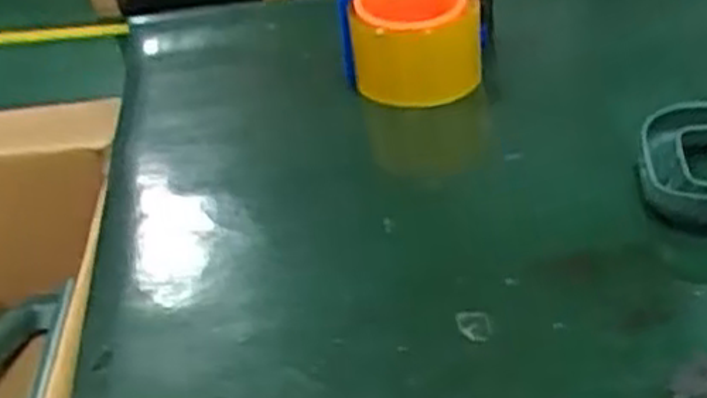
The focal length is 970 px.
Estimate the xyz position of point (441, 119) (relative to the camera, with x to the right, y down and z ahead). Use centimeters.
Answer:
(6.8, -5.9, 74.3)

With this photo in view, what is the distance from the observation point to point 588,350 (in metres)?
0.47

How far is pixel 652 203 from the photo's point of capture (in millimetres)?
553

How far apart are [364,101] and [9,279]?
292mm

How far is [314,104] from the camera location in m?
0.76

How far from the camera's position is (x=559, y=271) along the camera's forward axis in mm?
539

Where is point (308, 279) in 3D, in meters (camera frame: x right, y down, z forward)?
(-0.024, 0.046, 0.552)

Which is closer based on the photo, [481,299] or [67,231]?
[481,299]

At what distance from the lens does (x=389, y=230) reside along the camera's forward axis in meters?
0.58

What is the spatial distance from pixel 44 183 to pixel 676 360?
44.8cm

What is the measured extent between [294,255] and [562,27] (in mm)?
376

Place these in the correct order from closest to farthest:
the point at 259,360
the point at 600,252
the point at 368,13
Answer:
the point at 259,360, the point at 600,252, the point at 368,13

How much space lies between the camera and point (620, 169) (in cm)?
65.0

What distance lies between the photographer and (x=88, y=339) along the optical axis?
1.718 ft

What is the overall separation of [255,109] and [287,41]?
0.265ft

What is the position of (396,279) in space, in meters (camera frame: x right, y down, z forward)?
(0.025, 0.045, 0.540)

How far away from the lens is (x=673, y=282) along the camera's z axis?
0.52 m

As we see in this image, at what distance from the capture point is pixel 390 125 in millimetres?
751

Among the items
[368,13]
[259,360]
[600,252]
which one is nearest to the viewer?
[259,360]

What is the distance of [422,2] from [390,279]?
10.23 inches

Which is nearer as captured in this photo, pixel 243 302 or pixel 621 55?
pixel 243 302

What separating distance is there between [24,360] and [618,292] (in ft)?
1.43
